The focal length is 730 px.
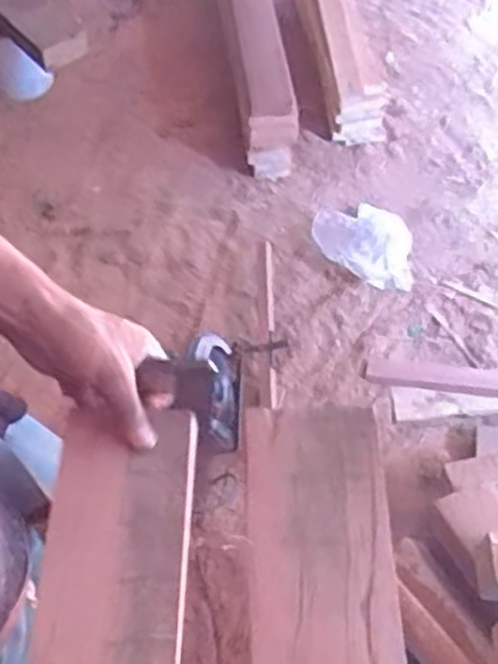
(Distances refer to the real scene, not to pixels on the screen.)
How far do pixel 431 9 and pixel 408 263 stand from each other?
697mm

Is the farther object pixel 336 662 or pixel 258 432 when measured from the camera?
pixel 258 432

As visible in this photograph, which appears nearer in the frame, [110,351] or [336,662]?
[336,662]

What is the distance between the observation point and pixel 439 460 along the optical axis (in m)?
1.294

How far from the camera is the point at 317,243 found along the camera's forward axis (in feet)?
5.061

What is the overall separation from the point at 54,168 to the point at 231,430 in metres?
0.803

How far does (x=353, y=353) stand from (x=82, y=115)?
89.1 centimetres

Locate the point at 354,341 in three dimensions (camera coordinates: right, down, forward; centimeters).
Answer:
(20.2, 3.1, 144.3)

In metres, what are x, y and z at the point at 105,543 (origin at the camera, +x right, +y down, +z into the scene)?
(-0.103, 0.153, 0.497)

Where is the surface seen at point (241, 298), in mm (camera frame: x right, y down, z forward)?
(-17, -54, 1483)

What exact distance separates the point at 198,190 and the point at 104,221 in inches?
8.60

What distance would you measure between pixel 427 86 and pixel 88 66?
791mm

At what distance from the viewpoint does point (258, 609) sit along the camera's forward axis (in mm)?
475

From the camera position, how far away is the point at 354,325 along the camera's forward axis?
4.756ft

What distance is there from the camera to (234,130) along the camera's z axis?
167.7 cm

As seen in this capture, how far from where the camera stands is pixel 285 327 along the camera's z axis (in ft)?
4.865

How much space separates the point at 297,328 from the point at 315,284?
10.7 cm

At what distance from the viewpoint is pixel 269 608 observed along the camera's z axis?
1.548 feet

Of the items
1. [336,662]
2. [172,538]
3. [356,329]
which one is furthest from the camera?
[356,329]

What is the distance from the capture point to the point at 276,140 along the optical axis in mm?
1556

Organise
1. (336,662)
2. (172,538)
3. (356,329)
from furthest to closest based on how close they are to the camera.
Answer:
(356,329)
(172,538)
(336,662)

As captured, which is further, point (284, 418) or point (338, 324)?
point (338, 324)

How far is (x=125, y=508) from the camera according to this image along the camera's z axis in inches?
20.36
